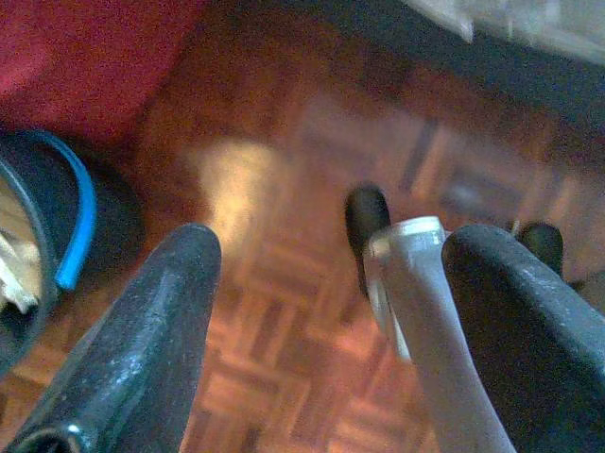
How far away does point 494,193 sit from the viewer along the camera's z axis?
2.026ft

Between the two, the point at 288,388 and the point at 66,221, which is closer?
the point at 66,221

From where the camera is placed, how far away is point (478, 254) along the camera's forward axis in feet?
0.281

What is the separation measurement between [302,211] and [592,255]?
0.484 meters

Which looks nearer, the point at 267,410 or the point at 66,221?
the point at 66,221

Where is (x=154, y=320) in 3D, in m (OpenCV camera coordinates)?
(-0.024, 0.015, 0.060)

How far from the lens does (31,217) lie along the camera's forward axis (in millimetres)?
364

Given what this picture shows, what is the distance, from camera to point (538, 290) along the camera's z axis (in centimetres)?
6.8

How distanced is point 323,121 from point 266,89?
104mm

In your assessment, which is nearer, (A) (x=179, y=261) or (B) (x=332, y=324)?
(A) (x=179, y=261)

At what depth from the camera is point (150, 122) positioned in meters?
0.619

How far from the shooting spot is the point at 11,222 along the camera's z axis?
1.453ft

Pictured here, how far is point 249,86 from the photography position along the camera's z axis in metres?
0.605

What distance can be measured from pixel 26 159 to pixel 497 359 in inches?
18.64

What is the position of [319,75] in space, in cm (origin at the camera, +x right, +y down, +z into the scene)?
(2.3, -24.0, 59.7)

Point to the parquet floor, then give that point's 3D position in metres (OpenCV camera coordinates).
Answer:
(284, 312), at (-0.036, 0.148, 0.671)

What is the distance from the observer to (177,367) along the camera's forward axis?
2.51 inches
